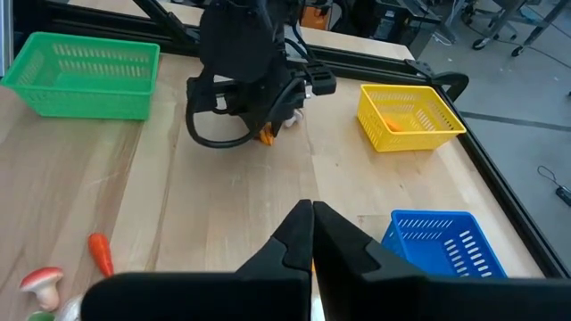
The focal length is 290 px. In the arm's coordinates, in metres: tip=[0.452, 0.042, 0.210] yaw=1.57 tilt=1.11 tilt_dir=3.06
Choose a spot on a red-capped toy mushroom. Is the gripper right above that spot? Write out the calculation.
Red-capped toy mushroom: at (38, 283)
Where the gripper would land: below the image
Error right in the image: about -0.185 m
Error up in the image: about 0.023 m
Image right, in the arm's axes = (cos(yaw), sin(yaw)) = (cos(1.57), sin(1.57)) = (0.001, 1.000)
Image up, in the arm's axes = (-sin(yaw), cos(yaw)) = (-1.000, 0.001)
Move = error right * image right + error up * image up = -0.185 * (0.001, 1.000) + 0.023 * (-1.000, 0.001) = (-0.023, -0.185) m
New position = tip + move = (0.452, 0.042) + (-0.023, -0.185) = (0.429, -0.143) m
Distance to move = sqrt((-0.023)^2 + (-0.185)^2) = 0.186 m
Lined up (within 0.02 m)? 0.186 >= 0.02, so no
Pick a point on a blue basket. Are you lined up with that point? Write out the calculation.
Blue basket: at (437, 239)
Where the gripper would land: below the image
Error right in the image: about 0.222 m
Error up in the image: about 0.118 m
Image right, in the arm's axes = (cos(yaw), sin(yaw)) = (cos(1.57), sin(1.57)) = (0.001, 1.000)
Image up, in the arm's axes = (-sin(yaw), cos(yaw)) = (-1.000, 0.001)
Move = error right * image right + error up * image up = 0.222 * (0.001, 1.000) + 0.118 * (-1.000, 0.001) = (-0.118, 0.222) m
New position = tip + move = (0.452, 0.042) + (-0.118, 0.222) = (0.334, 0.264) m
Distance to move = sqrt((-0.118)^2 + 0.222^2) = 0.251 m
Lined up (within 0.02 m)? 0.251 >= 0.02, so no
